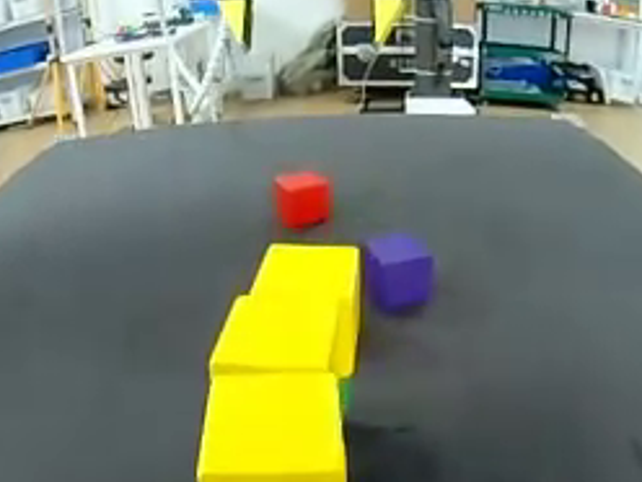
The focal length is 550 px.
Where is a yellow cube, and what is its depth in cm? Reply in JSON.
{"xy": [270, 449], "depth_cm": 10.8}
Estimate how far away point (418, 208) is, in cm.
40.8
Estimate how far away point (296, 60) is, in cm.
380.5
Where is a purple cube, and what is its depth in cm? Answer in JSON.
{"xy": [397, 260], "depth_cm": 29.0}
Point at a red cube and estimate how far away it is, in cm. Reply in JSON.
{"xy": [298, 190], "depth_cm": 37.5}
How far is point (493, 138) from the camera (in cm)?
55.1
